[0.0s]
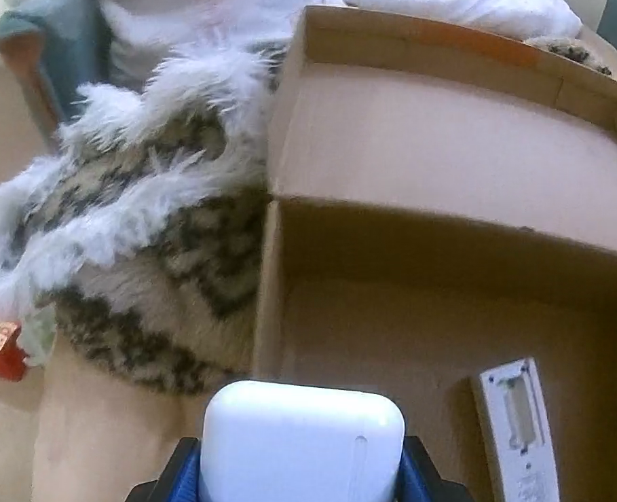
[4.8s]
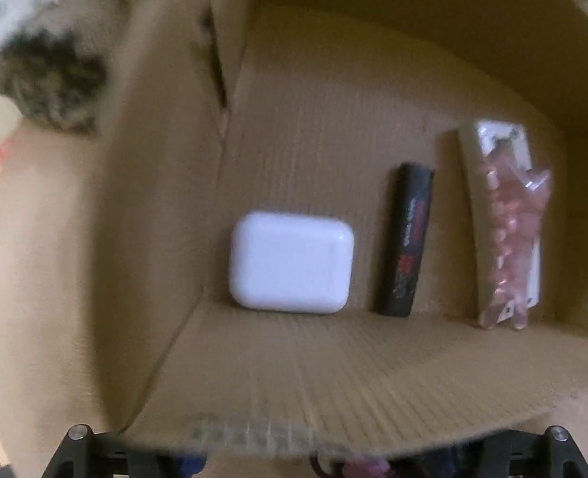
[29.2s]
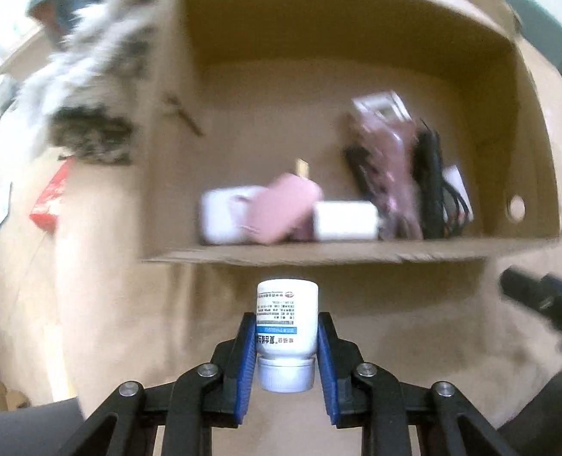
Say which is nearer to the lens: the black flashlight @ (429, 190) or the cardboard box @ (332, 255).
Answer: The cardboard box.
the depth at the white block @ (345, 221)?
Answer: 173 millimetres.
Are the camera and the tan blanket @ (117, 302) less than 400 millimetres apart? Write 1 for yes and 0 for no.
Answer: 1
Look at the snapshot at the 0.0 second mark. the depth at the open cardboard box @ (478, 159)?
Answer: 224 millimetres.
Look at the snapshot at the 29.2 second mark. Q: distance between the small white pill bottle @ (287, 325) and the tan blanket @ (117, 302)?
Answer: 165 millimetres.
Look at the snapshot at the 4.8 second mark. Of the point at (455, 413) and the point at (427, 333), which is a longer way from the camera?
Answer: The point at (427, 333).
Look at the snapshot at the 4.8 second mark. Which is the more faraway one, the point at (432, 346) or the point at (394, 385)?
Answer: The point at (432, 346).
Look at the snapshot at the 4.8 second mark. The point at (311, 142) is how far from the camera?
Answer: 142 millimetres.
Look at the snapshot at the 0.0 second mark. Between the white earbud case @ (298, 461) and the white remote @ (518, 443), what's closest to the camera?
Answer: The white earbud case.
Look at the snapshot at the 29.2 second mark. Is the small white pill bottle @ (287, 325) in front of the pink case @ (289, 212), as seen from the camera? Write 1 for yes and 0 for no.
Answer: 1
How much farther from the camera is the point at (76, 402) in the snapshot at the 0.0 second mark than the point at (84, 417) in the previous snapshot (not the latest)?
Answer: 169 millimetres.
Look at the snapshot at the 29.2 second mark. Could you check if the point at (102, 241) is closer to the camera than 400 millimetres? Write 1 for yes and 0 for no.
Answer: 1
